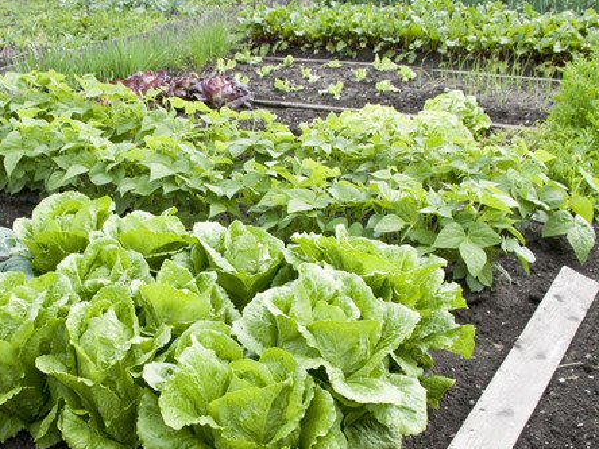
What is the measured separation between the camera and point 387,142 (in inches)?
152

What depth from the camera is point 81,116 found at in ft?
14.4

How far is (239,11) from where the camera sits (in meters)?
8.25

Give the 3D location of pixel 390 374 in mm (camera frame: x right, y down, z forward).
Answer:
(274, 455, 2532)

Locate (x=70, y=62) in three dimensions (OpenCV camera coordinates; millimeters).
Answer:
(-1485, -1046, 5403)

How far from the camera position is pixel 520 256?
11.4ft

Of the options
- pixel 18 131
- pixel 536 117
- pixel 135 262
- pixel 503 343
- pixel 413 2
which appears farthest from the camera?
pixel 413 2

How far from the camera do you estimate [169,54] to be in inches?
246

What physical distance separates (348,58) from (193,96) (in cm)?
219

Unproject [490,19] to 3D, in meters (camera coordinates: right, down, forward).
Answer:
(1.44, -1.55, 6.73)

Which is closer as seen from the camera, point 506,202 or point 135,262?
point 135,262

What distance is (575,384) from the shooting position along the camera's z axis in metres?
2.93

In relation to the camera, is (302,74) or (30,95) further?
(302,74)

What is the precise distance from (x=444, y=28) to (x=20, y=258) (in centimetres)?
456

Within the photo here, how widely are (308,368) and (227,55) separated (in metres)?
5.25

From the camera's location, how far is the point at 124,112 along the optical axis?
4.27 metres

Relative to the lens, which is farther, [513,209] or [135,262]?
[513,209]

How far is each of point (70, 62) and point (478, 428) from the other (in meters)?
3.84

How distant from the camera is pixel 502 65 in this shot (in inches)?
238

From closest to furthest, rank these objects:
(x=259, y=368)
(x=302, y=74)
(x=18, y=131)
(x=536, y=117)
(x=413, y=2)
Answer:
(x=259, y=368) → (x=18, y=131) → (x=536, y=117) → (x=302, y=74) → (x=413, y=2)

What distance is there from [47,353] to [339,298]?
0.87 meters

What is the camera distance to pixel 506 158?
371 cm

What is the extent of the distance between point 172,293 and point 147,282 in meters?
0.17
